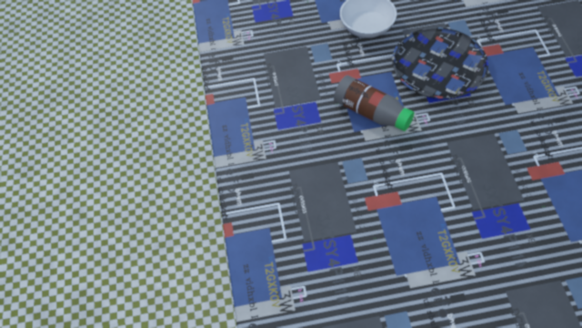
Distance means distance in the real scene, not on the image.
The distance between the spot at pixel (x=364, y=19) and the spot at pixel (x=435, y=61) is 0.135 m.
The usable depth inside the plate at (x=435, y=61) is 0.011 m.
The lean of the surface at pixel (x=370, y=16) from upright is 90°.
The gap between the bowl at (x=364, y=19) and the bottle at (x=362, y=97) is 0.088 m.
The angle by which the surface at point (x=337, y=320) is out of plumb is 90°.
